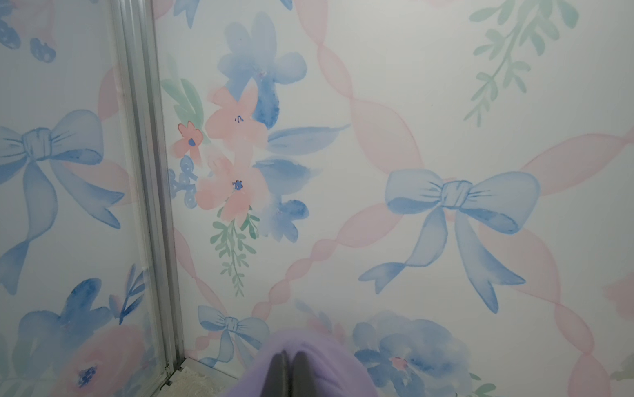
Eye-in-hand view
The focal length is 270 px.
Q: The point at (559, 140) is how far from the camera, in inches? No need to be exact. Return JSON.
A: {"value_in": 11}
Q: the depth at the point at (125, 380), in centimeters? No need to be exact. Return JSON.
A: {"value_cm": 41}
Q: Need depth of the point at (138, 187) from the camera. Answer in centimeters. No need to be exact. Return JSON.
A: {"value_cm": 38}
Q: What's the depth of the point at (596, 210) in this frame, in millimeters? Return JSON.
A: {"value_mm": 291}
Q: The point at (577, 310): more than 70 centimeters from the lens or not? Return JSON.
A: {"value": false}
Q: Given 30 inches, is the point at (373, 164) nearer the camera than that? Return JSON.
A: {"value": true}
